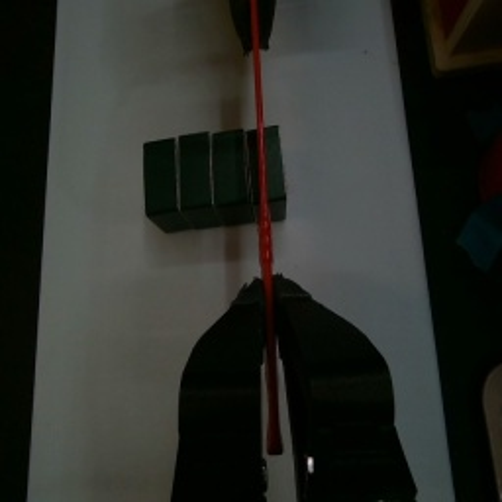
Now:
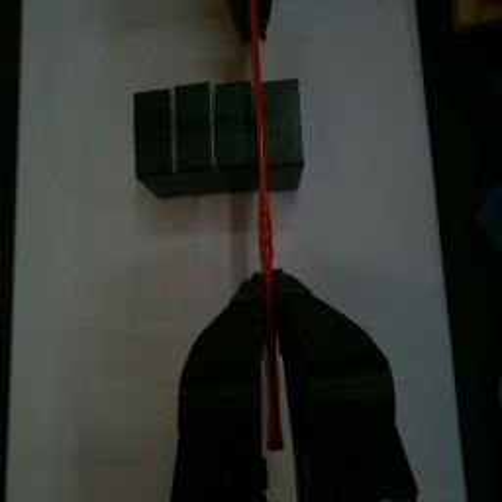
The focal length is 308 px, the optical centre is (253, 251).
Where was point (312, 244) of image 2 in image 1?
[300, 268]
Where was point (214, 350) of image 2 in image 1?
on the gripper
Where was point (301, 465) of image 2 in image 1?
on the gripper
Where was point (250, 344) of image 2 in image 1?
on the gripper
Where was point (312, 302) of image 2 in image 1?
on the gripper
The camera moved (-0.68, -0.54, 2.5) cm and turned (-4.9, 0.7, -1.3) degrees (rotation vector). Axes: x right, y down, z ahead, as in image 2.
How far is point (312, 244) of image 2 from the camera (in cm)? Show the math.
Match in image 1: (300, 268)
Lens distortion: small
With the camera's turn undone = (300, 268) rotated by (4.9, -0.7, 1.3) degrees = (296, 243)
Disparity in x = 296 − 312 = -16 px
Pixels from centre = 296 − 253 = 43 px
Depth = (focal length × move right − pixels from centre × move ahead) ÷ disparity = (308 × (-0.68) − 43 × 2.5) ÷ (-16) = (-209.44 − 107.5) ÷ (-16) = -316.94 ÷ (-16) = 19.8 cm
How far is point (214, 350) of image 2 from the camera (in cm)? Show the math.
Match in image 1: it moves with the camera, so can't triangulate
Depth by eye ≈ 8.2 cm
